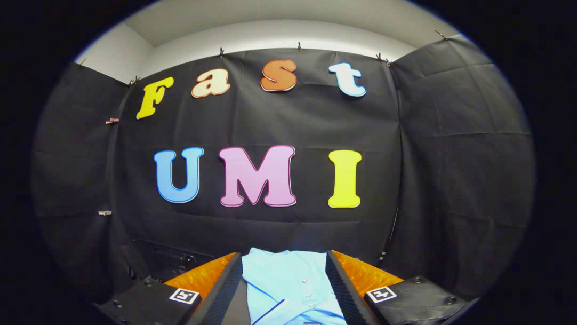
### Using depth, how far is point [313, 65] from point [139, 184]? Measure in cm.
Looks like 128.3 cm.

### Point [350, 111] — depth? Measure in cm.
It's 81.2 cm away.

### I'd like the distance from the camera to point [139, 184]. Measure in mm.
742 mm, roughly.

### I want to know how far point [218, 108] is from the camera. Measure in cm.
Looks like 81.7 cm.

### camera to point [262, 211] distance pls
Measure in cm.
Approximately 73.9 cm.

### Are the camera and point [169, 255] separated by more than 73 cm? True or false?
false

